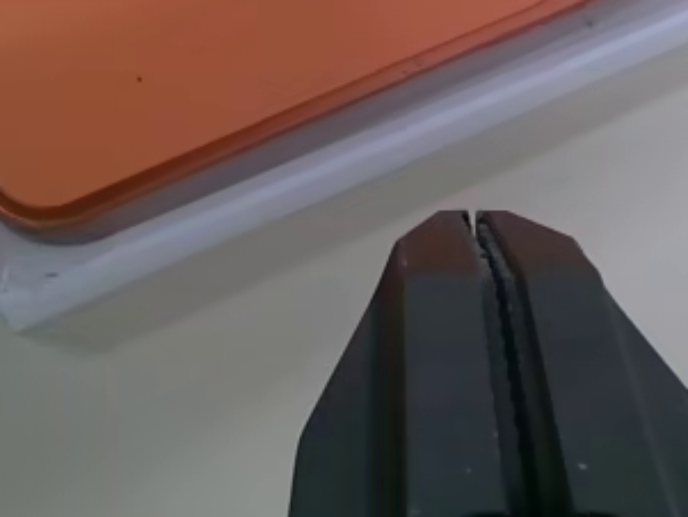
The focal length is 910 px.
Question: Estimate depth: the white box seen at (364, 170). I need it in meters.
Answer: Roughly 0.178 m from the viewpoint.

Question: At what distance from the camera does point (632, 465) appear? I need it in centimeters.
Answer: Roughly 6.2 cm.

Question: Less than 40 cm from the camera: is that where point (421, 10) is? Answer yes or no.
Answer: Yes.

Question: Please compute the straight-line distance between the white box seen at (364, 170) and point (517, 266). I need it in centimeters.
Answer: That's roughly 10.2 cm.

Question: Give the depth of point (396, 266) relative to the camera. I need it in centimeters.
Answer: 8.1 cm, roughly.

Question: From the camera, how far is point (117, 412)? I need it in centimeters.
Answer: I'd estimate 16.0 cm.

